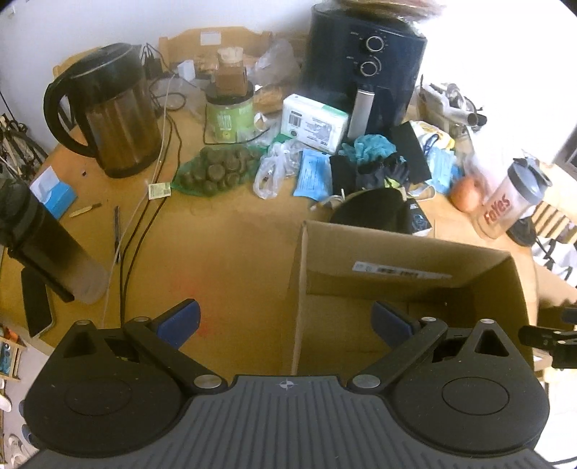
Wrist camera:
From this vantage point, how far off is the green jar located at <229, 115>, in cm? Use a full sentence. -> The green jar located at <229, 115> lies at roughly 47.7 centimeters from the camera.
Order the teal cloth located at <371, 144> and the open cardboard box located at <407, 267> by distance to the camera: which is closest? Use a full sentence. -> Depth-wise, of the teal cloth located at <371, 144> and the open cardboard box located at <407, 267>, the nearer is the open cardboard box.
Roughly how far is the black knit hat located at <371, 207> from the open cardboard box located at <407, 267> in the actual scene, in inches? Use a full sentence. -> The distance separating the black knit hat located at <371, 207> and the open cardboard box located at <407, 267> is roughly 5.9 inches.
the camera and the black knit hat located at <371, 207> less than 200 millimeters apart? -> No
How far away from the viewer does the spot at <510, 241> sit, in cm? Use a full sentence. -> From where the picture was taken, the spot at <510, 241> is about 46.1 centimeters away.
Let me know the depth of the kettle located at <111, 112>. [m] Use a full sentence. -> The z-distance from the camera to the kettle located at <111, 112> is 0.370 meters.
